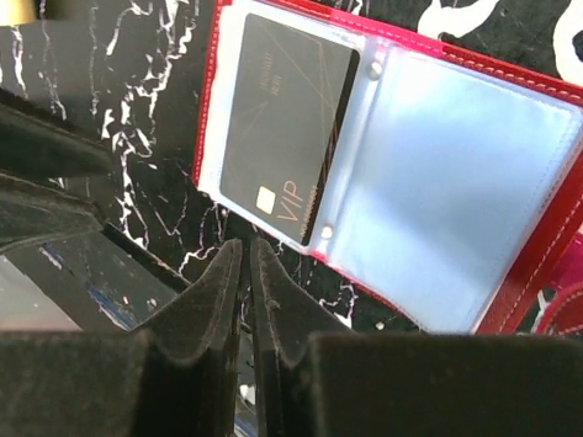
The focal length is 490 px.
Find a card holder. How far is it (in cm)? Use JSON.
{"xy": [413, 163], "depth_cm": 16.7}
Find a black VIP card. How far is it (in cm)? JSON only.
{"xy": [295, 74], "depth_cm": 18.4}
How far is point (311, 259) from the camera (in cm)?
22.5
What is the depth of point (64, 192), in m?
0.151
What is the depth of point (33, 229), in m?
0.154
